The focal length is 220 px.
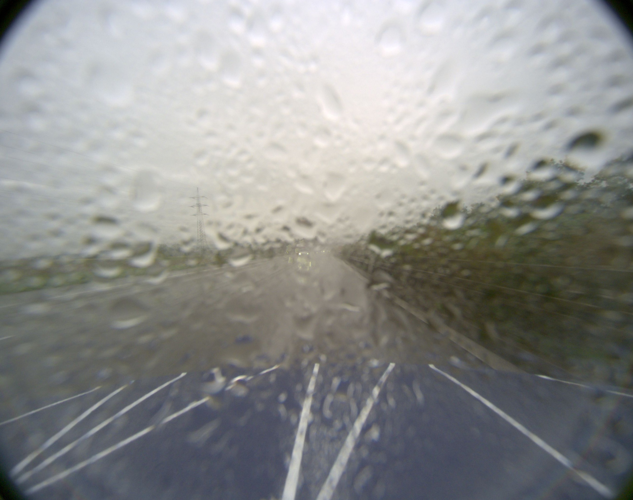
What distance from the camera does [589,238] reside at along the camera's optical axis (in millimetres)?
3076

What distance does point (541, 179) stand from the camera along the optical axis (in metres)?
28.4

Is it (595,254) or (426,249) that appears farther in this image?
(426,249)

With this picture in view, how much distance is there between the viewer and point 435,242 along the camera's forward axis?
27.5 ft

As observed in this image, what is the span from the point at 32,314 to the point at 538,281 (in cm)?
1231

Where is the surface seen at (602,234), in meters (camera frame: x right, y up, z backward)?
(4.15, 0.26, -3.24)

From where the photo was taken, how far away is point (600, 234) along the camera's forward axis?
3.27 meters

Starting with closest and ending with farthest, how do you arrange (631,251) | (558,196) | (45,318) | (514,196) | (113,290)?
(631,251)
(45,318)
(113,290)
(558,196)
(514,196)

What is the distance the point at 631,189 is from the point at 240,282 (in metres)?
35.8

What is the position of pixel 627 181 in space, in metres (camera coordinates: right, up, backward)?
(29.61, 6.82, -21.21)

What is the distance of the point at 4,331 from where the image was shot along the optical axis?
202 inches

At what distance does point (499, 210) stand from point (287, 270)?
3595cm

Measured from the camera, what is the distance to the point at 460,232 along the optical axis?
27.2 ft

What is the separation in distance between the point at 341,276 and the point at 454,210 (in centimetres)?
5060

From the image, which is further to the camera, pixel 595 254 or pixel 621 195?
pixel 621 195

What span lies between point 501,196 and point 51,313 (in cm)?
4767

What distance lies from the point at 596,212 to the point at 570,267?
35.0m

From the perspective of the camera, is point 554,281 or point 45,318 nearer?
point 554,281

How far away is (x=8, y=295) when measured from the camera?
9.78 m

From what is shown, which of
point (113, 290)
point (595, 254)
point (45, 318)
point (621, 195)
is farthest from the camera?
point (621, 195)

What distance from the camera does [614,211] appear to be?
24.5m

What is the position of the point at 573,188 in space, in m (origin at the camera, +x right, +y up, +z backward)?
(30.09, 7.47, -26.14)

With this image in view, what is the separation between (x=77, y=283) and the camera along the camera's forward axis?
13.0 meters
